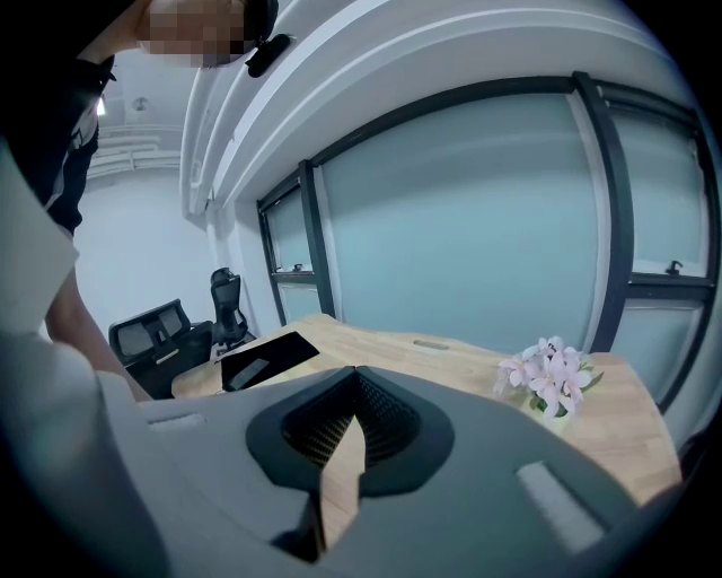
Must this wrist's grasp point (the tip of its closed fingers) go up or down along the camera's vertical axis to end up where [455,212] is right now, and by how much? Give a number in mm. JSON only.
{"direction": "up", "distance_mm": 384}

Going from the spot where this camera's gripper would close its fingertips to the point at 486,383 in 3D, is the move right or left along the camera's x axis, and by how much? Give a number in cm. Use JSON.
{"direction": "right", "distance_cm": 31.8}

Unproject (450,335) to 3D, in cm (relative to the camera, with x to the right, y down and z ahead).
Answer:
(49.5, 27.7, 84.2)

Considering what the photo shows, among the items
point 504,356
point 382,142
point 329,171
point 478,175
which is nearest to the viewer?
point 504,356

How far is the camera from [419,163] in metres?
0.71

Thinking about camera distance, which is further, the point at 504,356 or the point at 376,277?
the point at 376,277

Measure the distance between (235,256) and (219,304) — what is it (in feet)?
2.04

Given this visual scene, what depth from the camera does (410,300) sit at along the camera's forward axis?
3.108 ft

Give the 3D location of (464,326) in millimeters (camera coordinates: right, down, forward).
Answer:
(540, 216, 786)

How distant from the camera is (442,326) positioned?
33.93 inches

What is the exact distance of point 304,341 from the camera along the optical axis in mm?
655

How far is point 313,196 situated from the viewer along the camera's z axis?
1124 millimetres

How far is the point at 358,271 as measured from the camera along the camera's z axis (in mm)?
1130

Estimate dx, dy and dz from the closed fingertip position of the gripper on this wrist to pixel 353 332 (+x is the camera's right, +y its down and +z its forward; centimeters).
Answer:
(-1.8, 14.6, 59.1)

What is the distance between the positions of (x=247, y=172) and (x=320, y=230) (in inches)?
33.92

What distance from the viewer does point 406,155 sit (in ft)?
2.40

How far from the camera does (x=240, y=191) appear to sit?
1278mm

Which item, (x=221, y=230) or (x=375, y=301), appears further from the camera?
(x=221, y=230)

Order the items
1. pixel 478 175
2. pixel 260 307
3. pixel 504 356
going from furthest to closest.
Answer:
pixel 260 307 → pixel 478 175 → pixel 504 356

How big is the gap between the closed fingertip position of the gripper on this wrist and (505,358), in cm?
53.4

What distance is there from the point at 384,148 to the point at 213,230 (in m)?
2.25

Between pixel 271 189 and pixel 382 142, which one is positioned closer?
pixel 382 142

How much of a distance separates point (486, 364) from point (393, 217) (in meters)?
0.79

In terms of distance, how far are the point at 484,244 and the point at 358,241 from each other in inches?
27.90

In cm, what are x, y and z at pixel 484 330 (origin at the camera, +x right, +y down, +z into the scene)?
(62.1, 22.5, 72.2)

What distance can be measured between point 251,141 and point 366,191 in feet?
3.14

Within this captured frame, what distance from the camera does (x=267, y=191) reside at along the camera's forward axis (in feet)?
4.75
